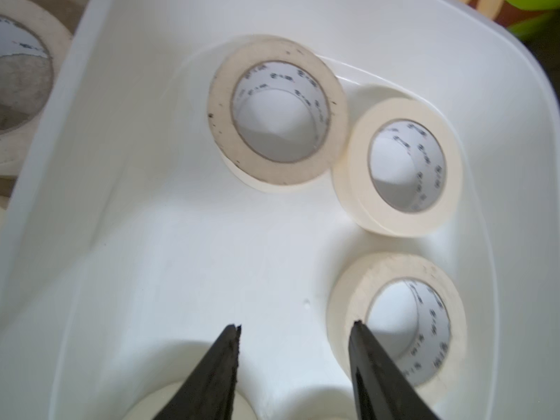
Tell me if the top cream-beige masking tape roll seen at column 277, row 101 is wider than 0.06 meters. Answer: yes
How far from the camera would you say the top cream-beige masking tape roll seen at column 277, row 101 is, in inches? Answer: That's 8.9 inches.
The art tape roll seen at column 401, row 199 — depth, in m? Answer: Its depth is about 0.245 meters.
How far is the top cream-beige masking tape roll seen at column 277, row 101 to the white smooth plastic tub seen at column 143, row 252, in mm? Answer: That's roughly 167 millimeters.
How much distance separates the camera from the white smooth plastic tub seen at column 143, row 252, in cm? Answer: Close to 18.3 centimeters.
